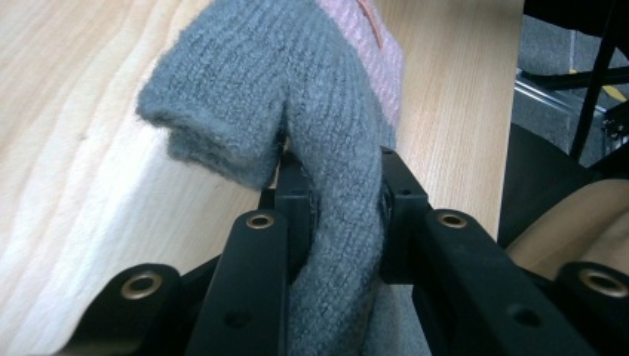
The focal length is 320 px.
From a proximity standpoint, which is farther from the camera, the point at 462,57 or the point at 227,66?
the point at 462,57

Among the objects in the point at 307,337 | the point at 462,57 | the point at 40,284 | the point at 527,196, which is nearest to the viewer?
the point at 307,337

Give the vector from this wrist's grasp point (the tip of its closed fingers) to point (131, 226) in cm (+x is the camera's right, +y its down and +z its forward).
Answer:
(-9.4, 2.8, 4.8)

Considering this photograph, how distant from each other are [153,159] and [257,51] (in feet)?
0.361

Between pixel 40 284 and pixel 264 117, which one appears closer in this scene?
pixel 264 117

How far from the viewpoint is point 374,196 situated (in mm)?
86

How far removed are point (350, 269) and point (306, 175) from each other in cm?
2.9

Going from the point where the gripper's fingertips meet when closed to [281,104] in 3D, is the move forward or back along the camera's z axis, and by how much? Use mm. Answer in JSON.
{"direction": "back", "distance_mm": 18}

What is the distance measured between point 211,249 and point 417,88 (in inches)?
6.46

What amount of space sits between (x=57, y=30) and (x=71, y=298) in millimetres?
151

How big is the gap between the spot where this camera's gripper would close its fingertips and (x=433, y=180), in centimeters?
11.0

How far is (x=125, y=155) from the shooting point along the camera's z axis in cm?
16.7

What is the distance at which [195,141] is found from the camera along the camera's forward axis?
9.4cm

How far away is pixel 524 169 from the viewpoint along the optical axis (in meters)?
0.303

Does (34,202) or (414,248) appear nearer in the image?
(414,248)

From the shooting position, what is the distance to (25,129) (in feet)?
0.533

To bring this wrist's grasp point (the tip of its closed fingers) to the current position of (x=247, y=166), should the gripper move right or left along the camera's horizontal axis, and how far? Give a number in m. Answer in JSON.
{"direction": "left", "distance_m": 0.025}

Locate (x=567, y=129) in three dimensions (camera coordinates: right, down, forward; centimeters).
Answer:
(82.0, -15.7, 103.7)

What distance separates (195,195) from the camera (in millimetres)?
166

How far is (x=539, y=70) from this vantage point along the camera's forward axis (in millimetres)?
1095

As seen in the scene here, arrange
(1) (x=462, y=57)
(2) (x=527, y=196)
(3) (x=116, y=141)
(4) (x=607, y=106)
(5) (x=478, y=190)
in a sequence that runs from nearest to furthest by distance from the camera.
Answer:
(3) (x=116, y=141) < (5) (x=478, y=190) < (1) (x=462, y=57) < (2) (x=527, y=196) < (4) (x=607, y=106)

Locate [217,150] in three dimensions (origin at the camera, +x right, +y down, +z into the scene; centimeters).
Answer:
(-2.8, -0.8, 9.4)

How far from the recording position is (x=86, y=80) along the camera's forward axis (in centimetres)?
17.7

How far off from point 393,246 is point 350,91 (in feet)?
0.146

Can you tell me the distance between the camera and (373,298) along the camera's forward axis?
8.4cm

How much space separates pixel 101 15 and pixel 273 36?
0.552 ft

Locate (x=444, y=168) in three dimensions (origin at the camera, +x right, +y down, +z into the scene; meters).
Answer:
(0.080, -0.006, 0.198)
